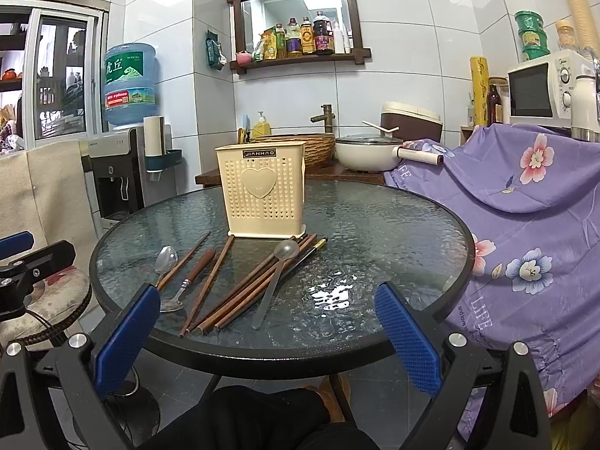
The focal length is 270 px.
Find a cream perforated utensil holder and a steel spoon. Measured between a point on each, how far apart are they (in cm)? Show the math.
Cream perforated utensil holder: pixel (262, 179), depth ≈ 41.9 cm
Steel spoon: pixel (286, 251), depth ≈ 36.1 cm
Gap across the image ≈ 11.0 cm
Depth gap = 41.9 − 36.1 = 5.8 cm
Distance = √(gap across the image² + depth gap²) = √(11.0² + 5.8²) = 12.4 cm
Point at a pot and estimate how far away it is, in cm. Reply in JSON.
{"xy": [363, 153], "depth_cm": 91.5}
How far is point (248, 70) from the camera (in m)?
1.397
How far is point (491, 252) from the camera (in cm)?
50.7
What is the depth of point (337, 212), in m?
0.559
